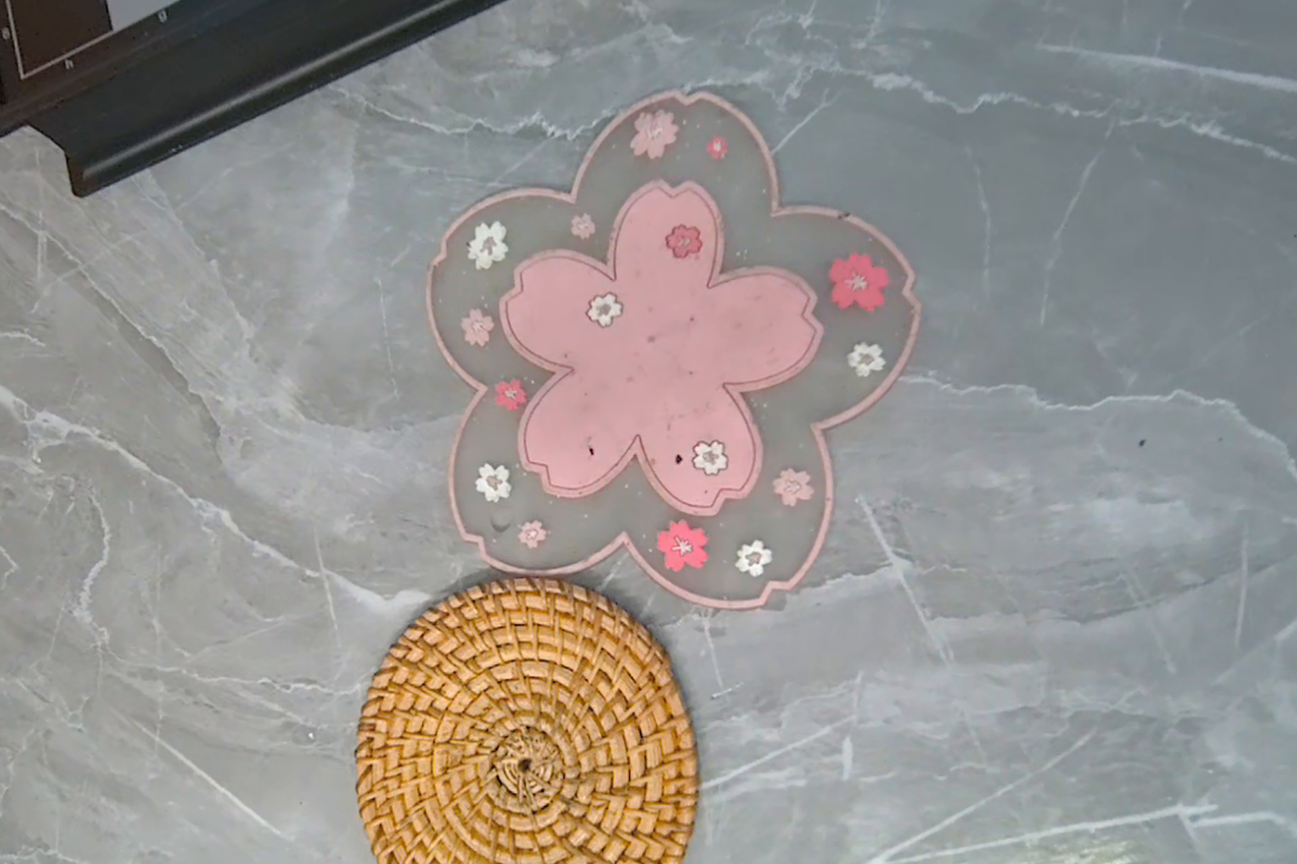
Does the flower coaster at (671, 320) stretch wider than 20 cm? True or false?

false

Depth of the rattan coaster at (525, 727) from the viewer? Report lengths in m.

It's about 0.251 m away.

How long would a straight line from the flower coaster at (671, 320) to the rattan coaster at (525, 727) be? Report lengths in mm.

About 127 mm, straight-line.

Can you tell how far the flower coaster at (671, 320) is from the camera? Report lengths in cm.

25.9 cm from the camera.

